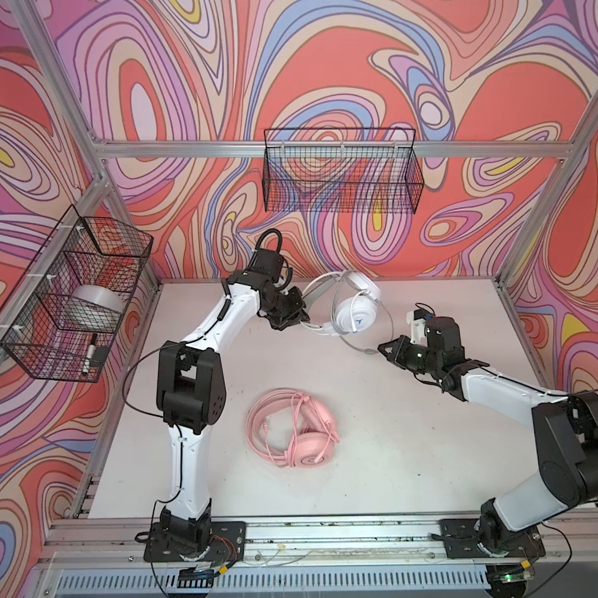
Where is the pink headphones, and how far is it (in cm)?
(315, 440), 79.4 cm
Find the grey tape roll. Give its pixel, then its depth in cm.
(106, 298), 75.1 cm
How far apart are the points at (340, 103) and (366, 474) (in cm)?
87.9
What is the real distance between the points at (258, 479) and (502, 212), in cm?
101.8
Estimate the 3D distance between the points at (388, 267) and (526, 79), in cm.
60.9
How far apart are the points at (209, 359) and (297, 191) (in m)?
0.668
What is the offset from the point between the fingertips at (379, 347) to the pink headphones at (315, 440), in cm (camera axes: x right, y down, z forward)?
-16.3, 19.1, -13.2
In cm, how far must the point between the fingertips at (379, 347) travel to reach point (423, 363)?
14.6
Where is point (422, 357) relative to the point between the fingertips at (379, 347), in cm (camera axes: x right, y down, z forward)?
6.9, 0.9, -13.2
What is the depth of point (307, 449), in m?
0.783
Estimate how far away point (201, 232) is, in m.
1.142
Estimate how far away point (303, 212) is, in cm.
109.8
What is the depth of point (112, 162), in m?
0.954
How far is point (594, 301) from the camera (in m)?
0.875
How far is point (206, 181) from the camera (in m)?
1.015
